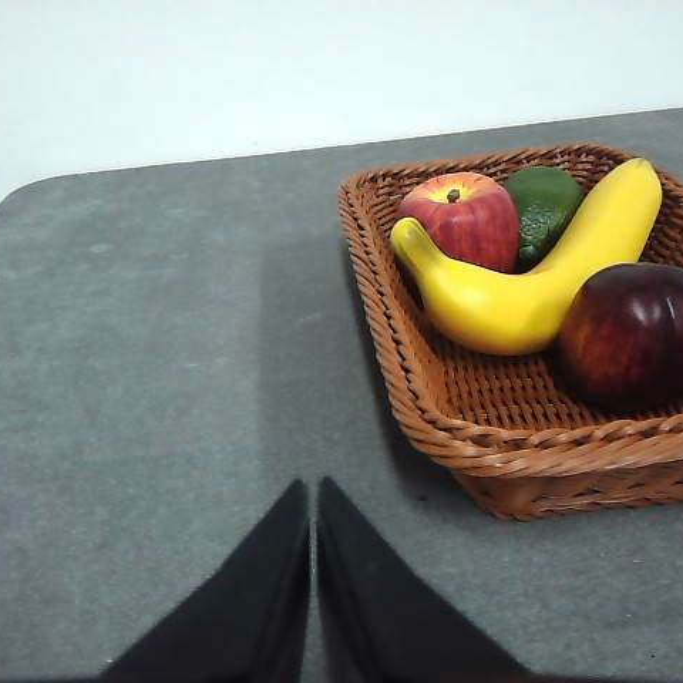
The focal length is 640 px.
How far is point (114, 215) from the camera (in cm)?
59.1
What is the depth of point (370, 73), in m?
0.668
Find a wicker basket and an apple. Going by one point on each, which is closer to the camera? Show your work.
Wicker basket: pixel (532, 451), depth ≈ 20.5 cm
Apple: pixel (466, 212), depth ≈ 33.7 cm
Comparison: 20.5 < 33.7
Answer: wicker basket
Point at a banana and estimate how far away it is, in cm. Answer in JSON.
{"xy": [500, 313], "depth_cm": 29.8}
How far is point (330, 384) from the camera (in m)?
0.344
